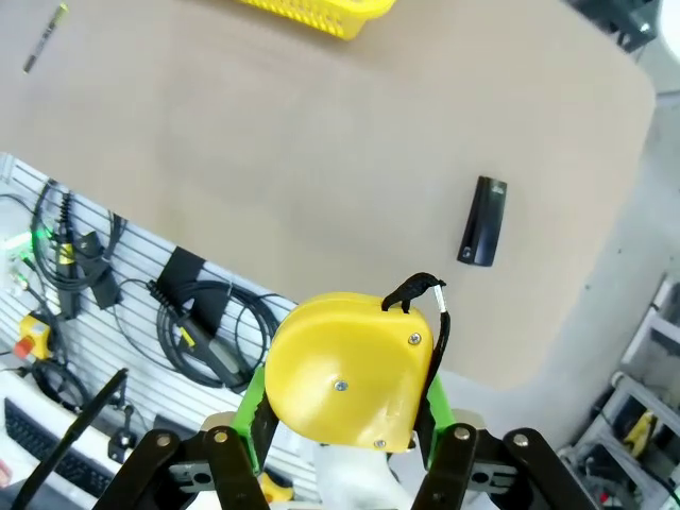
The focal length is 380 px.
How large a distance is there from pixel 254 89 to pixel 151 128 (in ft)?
0.508

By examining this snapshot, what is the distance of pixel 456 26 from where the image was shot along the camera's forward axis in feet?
1.438

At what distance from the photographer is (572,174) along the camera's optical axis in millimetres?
485

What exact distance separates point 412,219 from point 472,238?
0.084 meters

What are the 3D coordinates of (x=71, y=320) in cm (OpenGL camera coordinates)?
(-57.6, -12.3, -68.0)

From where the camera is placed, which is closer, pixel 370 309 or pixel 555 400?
pixel 370 309

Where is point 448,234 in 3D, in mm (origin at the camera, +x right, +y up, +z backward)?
(146, 39, -503)

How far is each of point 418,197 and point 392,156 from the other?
6.2 centimetres

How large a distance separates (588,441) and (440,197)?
1.813 m

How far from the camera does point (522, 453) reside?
0.086 m

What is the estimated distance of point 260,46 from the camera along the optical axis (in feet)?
1.461

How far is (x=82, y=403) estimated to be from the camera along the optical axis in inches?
27.57

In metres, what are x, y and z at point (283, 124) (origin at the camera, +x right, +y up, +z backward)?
(-0.073, 0.178, -0.470)

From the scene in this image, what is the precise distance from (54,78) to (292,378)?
0.641 metres

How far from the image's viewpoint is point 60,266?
2.038ft

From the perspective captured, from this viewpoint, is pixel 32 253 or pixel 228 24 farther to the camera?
pixel 32 253

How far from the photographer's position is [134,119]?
463mm

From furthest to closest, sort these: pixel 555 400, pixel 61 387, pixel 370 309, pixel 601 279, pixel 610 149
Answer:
pixel 555 400
pixel 601 279
pixel 61 387
pixel 610 149
pixel 370 309

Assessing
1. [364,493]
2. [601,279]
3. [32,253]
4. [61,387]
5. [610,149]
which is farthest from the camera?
[601,279]

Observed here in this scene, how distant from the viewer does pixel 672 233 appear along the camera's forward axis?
4.596 ft

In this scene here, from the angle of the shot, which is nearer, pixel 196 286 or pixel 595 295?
pixel 196 286

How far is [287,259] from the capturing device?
20.06 inches

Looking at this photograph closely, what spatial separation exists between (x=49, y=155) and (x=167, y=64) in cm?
24.6
